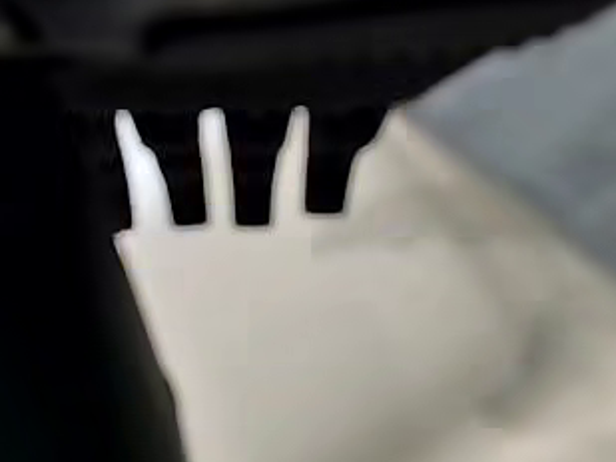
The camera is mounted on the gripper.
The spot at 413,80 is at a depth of 7.6 cm.
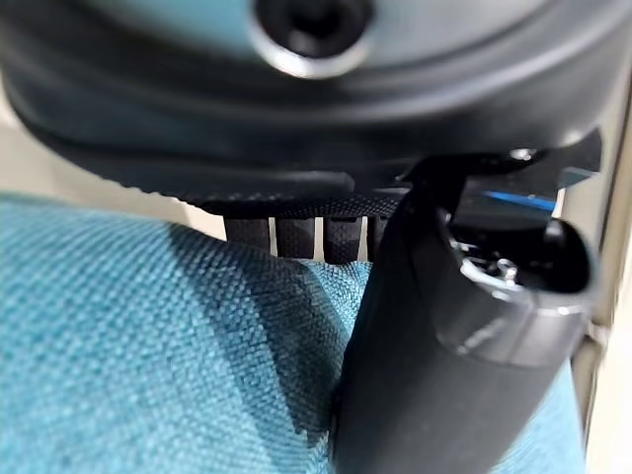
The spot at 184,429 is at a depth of 6.4 cm.
